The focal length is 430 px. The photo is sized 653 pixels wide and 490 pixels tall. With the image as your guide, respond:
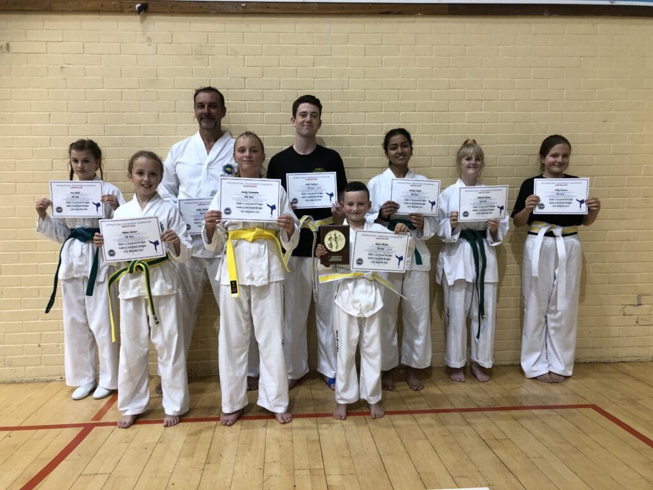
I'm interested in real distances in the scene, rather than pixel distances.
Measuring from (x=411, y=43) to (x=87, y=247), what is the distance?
2894 mm

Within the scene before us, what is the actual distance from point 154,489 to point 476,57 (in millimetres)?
3687

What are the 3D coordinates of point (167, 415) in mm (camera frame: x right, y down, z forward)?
(-1014, 1083, 2764)

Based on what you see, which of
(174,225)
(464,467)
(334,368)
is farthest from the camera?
(334,368)

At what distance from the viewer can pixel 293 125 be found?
3293 mm

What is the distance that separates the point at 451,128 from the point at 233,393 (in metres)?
2.63

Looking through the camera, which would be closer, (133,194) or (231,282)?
(231,282)

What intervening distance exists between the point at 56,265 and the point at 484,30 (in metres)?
3.91

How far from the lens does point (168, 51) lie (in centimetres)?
336

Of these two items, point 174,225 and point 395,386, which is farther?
point 395,386

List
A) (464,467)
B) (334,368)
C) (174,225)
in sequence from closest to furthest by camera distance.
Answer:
(464,467), (174,225), (334,368)

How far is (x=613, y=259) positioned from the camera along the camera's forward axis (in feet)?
12.3

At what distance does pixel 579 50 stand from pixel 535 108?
1.93 ft

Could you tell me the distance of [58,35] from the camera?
330 centimetres

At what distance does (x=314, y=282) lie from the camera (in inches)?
118

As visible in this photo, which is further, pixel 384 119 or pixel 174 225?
pixel 384 119

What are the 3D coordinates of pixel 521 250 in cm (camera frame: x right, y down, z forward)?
(167, 5, 371)

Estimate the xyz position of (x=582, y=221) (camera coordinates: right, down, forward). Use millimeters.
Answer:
(1962, -178, 3324)

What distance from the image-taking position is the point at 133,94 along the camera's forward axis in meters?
3.38

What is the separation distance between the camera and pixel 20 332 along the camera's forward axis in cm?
347

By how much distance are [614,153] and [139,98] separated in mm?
3925

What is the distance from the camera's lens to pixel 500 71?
3559 mm

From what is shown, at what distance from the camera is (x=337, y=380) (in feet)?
9.07
